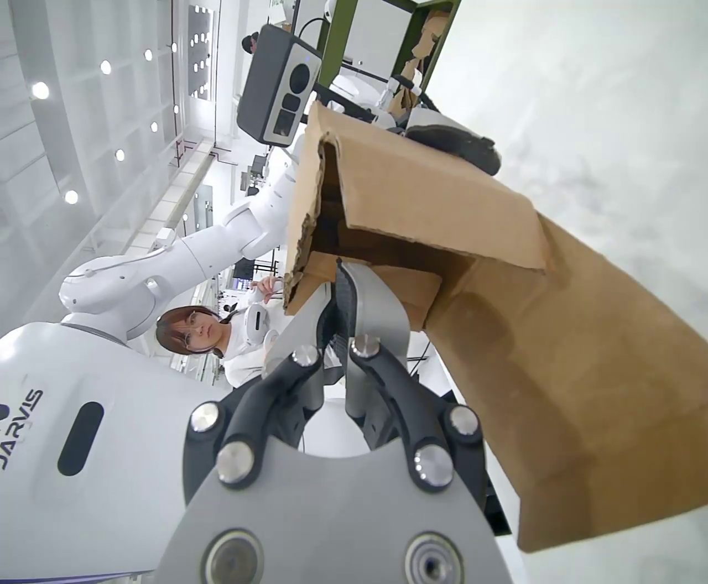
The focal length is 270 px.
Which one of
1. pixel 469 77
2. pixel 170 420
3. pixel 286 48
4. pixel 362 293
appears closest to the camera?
pixel 362 293

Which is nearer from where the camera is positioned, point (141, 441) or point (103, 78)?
point (141, 441)

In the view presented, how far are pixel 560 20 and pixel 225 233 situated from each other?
1.815 ft

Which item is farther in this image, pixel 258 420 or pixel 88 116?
pixel 88 116

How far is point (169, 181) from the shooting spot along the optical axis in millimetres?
5509

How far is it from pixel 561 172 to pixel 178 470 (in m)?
0.527

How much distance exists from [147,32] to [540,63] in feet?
22.412

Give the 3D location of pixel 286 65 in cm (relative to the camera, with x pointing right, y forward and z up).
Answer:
(-3.5, 15.3, 12.9)

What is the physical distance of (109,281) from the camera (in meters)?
0.396

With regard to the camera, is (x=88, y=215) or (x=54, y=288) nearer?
(x=54, y=288)

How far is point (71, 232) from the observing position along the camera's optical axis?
11.722ft

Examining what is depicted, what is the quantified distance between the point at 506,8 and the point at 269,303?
38.05 inches

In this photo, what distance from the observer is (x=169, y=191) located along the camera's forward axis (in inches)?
211.02

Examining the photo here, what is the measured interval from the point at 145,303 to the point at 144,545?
1.111 feet

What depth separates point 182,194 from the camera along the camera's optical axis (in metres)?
5.348

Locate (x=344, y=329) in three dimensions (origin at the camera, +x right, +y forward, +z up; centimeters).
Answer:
(0.0, 11.0, -2.1)

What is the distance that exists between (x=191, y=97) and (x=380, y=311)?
24.491 feet

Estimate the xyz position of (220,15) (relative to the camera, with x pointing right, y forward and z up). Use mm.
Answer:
(-2307, 4564, 4948)

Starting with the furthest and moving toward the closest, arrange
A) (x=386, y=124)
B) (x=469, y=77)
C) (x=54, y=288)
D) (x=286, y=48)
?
(x=54, y=288) > (x=469, y=77) > (x=386, y=124) > (x=286, y=48)

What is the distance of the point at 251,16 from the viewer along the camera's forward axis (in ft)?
14.799

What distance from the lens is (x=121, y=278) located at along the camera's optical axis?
16.02 inches

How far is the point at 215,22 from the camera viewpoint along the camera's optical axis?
181.31 inches

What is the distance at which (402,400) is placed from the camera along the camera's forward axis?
6.8 cm
